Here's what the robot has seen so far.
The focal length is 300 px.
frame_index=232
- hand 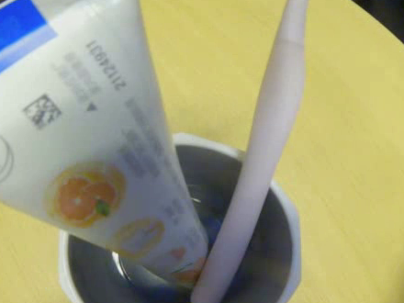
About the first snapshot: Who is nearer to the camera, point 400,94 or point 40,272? point 40,272
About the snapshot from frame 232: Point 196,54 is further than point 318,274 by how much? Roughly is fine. 0.08m
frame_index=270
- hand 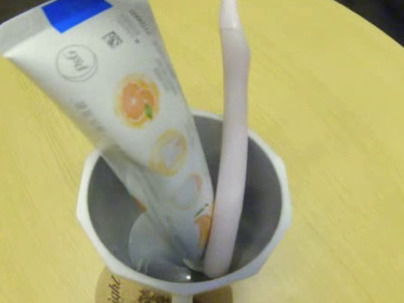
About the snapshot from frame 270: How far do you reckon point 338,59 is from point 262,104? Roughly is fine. 0.12m
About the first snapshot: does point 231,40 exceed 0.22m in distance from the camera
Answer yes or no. yes
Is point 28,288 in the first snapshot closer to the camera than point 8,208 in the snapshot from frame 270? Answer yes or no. yes
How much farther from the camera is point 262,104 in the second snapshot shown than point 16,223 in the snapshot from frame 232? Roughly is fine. 0.09m
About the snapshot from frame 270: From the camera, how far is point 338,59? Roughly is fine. 0.28m
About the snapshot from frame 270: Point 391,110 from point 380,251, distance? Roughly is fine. 0.16m
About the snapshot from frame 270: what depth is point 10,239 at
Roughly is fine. 0.18m
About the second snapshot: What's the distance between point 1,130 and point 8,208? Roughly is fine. 0.10m
